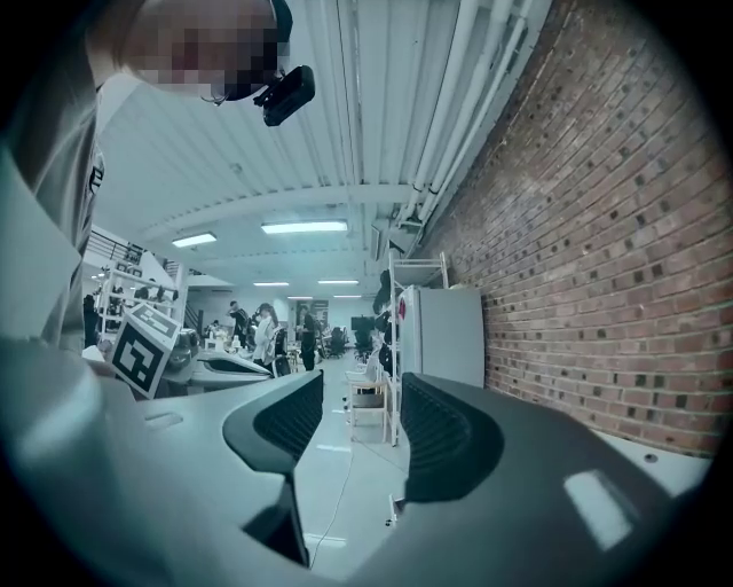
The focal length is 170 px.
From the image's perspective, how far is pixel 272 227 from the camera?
81.87 inches

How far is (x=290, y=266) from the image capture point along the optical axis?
4.13 m

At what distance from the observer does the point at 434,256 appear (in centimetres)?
217.7

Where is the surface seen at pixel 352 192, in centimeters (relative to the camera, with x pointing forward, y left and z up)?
(191.2, 15.2, 116.4)

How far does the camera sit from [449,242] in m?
1.75

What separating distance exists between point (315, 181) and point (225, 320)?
4411mm

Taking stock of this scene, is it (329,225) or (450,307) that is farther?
(329,225)

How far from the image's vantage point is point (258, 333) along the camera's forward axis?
2.09 metres

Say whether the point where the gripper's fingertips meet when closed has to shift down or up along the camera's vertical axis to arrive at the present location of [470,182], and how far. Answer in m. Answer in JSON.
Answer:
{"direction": "up", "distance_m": 0.979}

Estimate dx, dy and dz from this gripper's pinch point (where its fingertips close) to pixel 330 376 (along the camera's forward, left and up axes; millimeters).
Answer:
(3402, 749, -1874)

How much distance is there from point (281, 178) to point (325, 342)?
347.9 centimetres

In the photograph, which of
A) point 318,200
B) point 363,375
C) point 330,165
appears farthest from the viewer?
point 363,375

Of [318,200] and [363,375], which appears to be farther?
[363,375]

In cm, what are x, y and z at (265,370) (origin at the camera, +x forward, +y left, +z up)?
(19.8, 13.2, -10.9)

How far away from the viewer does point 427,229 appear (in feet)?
7.81

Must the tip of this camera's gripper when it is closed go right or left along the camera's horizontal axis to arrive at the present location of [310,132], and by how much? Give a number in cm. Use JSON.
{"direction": "left", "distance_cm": 49.6}

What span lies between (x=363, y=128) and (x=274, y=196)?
1367 millimetres

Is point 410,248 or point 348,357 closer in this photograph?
point 410,248

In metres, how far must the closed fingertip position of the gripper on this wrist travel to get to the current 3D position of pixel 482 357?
1.35

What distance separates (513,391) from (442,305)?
74.2cm

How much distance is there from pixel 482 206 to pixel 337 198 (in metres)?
1.55

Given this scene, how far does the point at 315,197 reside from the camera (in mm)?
1919

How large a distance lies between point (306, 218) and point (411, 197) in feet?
5.62

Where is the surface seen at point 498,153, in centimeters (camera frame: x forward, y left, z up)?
(80.8, -90.9, 92.2)

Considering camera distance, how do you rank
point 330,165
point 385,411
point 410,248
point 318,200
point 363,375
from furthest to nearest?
point 410,248 > point 363,375 > point 318,200 > point 330,165 > point 385,411

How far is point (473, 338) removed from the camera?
42.71 inches

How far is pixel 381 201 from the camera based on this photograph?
1941 mm
